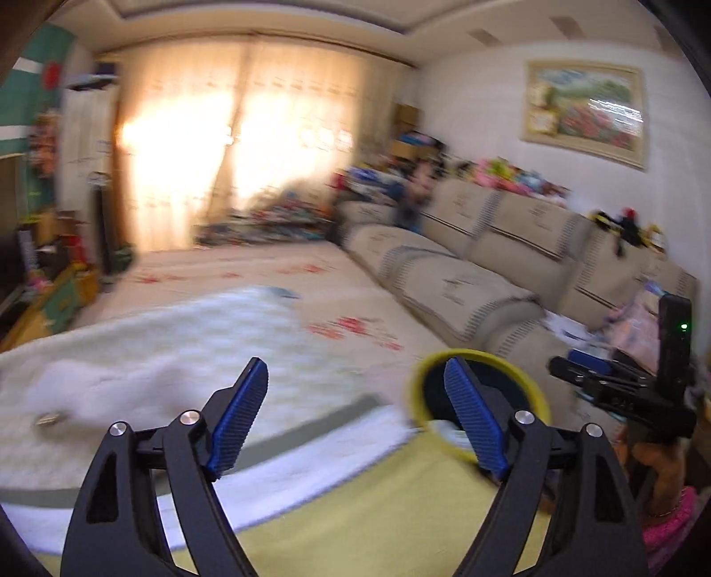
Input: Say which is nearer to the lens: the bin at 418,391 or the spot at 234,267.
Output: The nearer to the camera, of the bin at 418,391 and the spot at 234,267, is the bin at 418,391.
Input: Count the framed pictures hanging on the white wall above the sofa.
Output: One.
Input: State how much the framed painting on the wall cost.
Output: Can't tell from the photo.
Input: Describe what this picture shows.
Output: A blurry wide-angle view of a cluttered living room with a long beige sofa, a framed floral painting, bright curtained windows, coverings spread across the floor area, a yellow-rimmed bin, and black gripper jaws with blue pads in the foreground.
